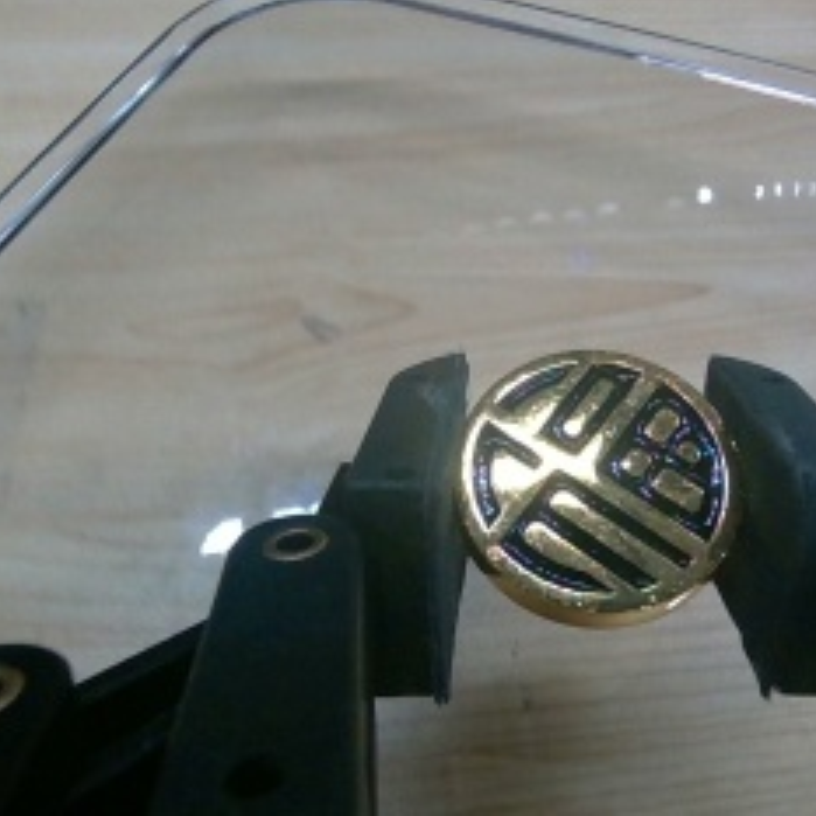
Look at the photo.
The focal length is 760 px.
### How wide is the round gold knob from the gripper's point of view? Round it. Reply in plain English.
Measured across, the round gold knob comes to 3 cm.

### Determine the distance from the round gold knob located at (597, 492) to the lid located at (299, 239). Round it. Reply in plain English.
The 3D distance between the round gold knob and the lid comes to 13 cm.

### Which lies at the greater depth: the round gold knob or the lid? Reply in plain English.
In this photo, of the round gold knob and the lid, the more distant one is the lid.

